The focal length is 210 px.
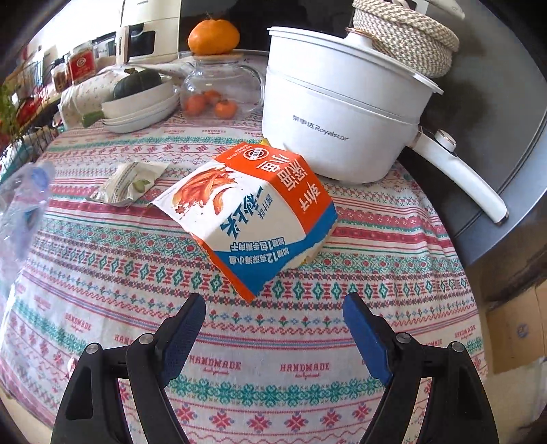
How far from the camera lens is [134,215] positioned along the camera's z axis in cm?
19.4

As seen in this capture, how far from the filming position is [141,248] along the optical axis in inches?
6.98

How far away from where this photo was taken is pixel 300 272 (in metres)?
0.189

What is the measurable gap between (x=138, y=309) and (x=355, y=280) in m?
0.201

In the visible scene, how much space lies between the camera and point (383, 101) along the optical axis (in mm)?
152

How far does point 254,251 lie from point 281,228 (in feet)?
0.099

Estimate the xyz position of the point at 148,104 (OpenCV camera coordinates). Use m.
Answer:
(-0.214, -0.230, 0.252)

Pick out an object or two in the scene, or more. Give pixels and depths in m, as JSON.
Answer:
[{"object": "orange-and-blue carton", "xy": [260, 219], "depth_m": 0.153}, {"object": "small wrapper", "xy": [132, 183], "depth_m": 0.195}]

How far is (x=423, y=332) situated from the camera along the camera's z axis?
0.542 ft

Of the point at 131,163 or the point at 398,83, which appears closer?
the point at 398,83

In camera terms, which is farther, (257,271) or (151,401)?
(257,271)

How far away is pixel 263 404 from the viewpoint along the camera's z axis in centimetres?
12.3

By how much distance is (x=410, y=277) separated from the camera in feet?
0.656

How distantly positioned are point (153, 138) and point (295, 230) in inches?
11.35

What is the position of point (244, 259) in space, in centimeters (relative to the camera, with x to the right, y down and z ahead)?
(-2.1, 1.3, 14.1)

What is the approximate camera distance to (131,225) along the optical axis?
187 millimetres

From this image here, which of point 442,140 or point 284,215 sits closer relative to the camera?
point 284,215

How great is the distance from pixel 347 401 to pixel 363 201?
22.9 centimetres
